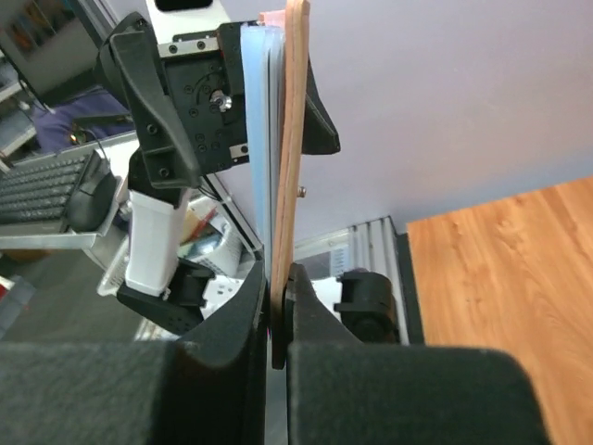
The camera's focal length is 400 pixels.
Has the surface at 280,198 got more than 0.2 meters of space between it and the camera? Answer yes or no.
no
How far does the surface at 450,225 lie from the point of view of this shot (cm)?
Somewhere near 74.0 centimeters.
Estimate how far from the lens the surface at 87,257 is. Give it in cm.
About 342.6 centimeters from the camera.
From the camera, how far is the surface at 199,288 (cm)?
I'd say 56.5 centimeters.
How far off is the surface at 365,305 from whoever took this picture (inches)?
Close to 19.7 inches.
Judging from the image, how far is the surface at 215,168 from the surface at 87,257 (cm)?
Approximately 360.0 centimeters.
